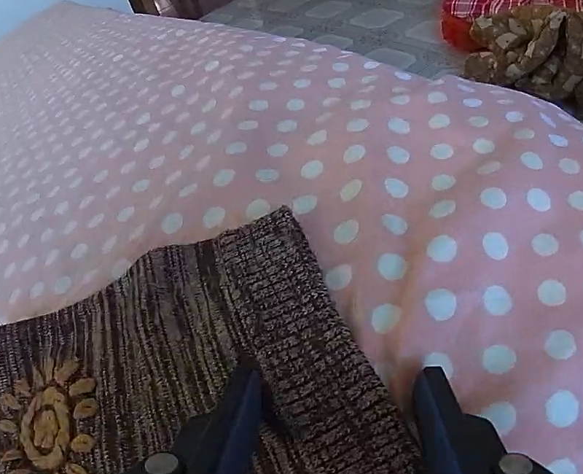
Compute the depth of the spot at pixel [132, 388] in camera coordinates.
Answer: About 14.2 centimeters.
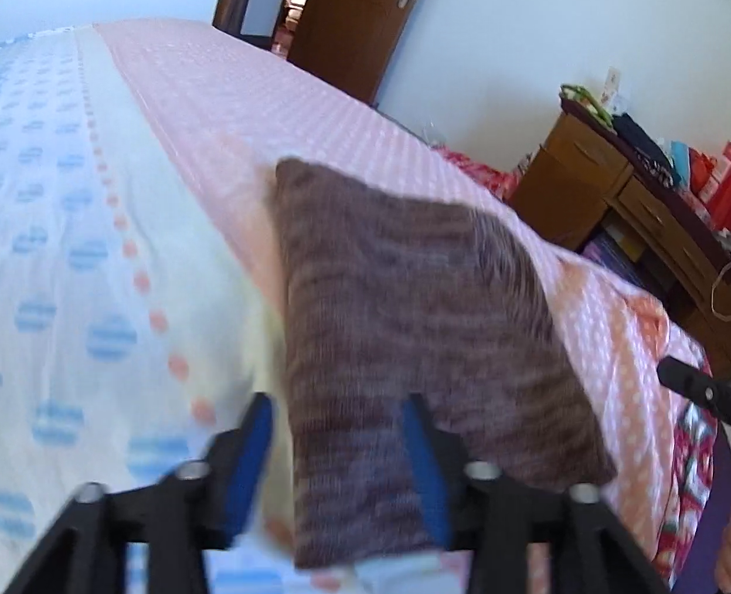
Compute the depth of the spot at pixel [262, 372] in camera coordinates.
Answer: About 18.1 centimeters.
